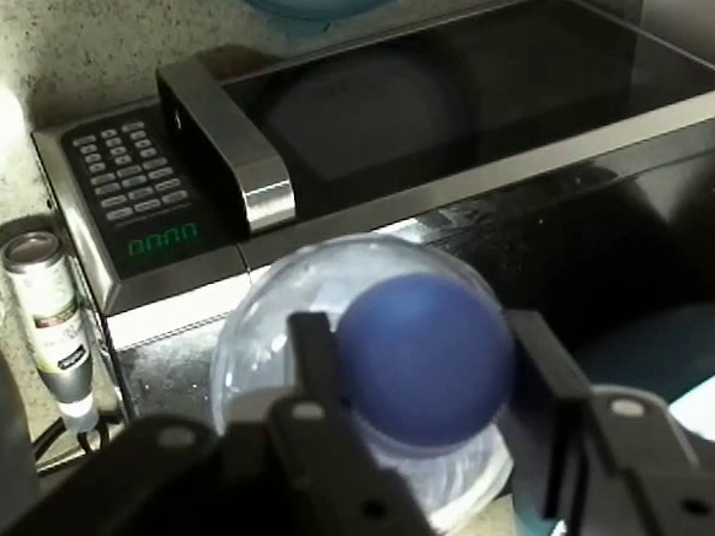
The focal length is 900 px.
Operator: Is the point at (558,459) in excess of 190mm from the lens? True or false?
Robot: False
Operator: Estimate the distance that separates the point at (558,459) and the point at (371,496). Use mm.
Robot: 54mm
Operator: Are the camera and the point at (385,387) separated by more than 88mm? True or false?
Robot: True
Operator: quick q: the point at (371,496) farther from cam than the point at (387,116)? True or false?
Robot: False
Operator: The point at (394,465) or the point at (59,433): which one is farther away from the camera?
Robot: The point at (59,433)
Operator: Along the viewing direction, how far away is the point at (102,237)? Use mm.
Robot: 555mm
